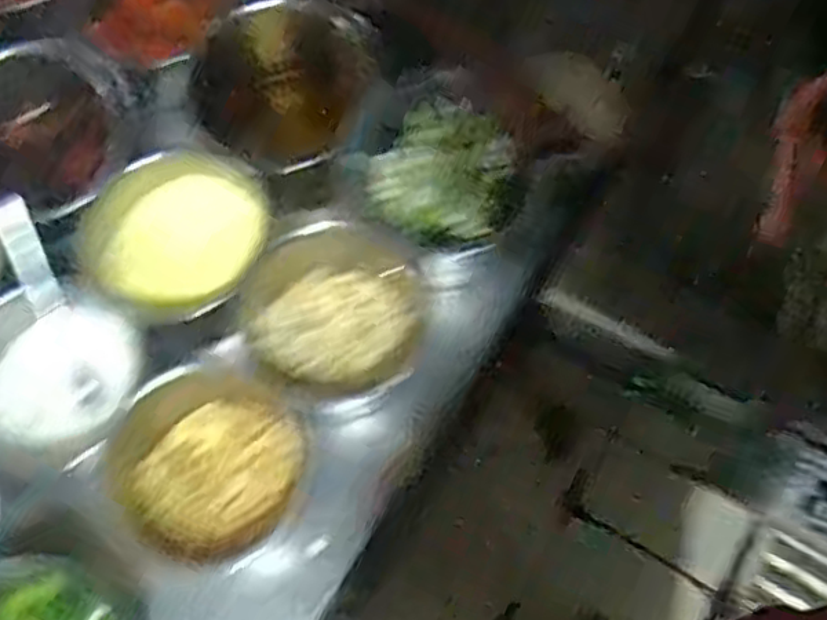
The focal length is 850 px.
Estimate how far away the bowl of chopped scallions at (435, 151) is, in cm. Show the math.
Endpoints: (375, 120), (518, 212)
Physical span ≈ 14.5 cm
Span in the image = √((518 - 375)² + (212 - 120)²) = 170 px
Distance = focal length · physical span / span in the image = 850 · 14.5 / 170 = 72.5 cm
